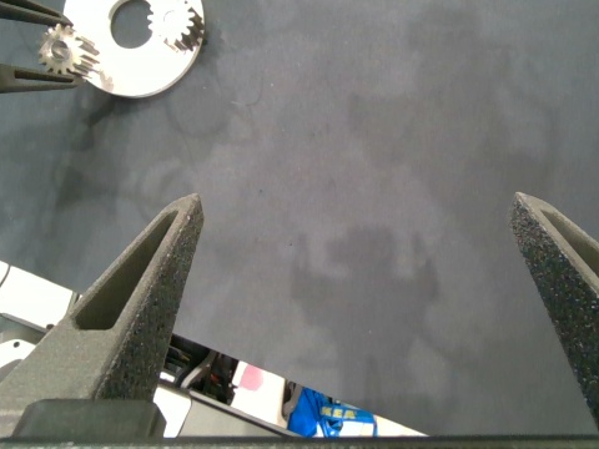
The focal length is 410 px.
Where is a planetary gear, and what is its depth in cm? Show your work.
Location: (68, 54)
Opposite edges: (66, 73), (72, 29)
Size in the image = √((72 − 66)² + (73 − 29)²) = 44 px
True size ≈ 3.8 cm
Depth = focal length × true size ÷ size in the image = 410 × 3.8 ÷ 44 = 35.4 cm
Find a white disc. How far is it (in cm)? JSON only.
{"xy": [140, 70], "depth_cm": 38.0}
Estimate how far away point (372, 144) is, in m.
0.369
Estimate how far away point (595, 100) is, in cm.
35.0
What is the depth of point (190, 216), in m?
0.114
